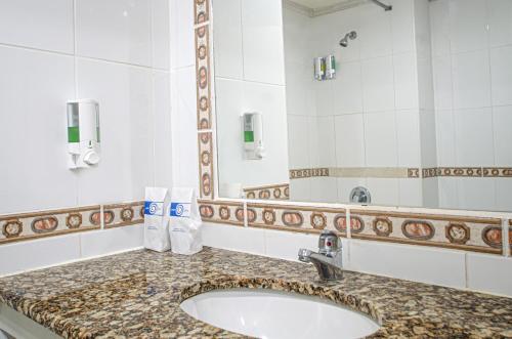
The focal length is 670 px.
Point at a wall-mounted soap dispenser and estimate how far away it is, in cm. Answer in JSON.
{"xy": [83, 133], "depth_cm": 169.2}
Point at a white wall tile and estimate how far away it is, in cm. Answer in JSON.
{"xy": [119, 131], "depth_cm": 181.0}
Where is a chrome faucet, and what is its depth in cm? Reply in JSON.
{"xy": [326, 256], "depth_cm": 145.3}
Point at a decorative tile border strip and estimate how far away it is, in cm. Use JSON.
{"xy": [430, 230], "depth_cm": 142.4}
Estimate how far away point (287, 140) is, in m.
1.672
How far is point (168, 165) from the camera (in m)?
1.942
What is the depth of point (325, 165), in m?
1.576
